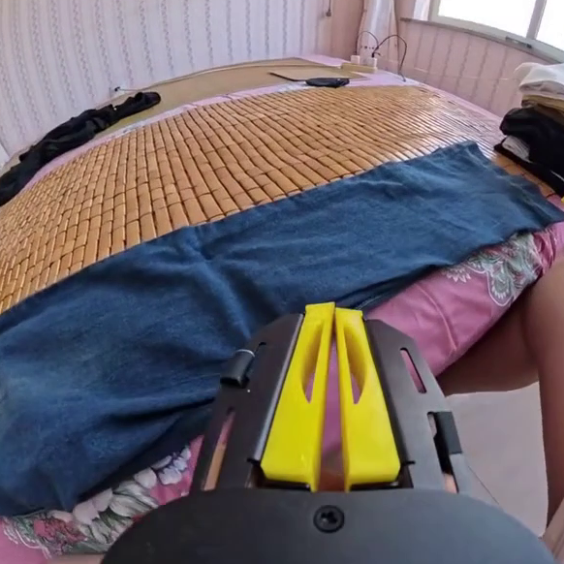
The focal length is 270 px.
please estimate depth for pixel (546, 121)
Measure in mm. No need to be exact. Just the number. 399
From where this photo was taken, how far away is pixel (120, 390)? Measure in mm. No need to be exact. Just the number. 246
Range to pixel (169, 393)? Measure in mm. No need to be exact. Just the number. 234
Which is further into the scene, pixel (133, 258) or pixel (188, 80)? pixel (188, 80)
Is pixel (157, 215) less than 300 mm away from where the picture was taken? no
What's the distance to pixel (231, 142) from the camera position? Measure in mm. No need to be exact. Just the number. 636
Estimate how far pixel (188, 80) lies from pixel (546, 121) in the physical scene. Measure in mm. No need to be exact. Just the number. 1840
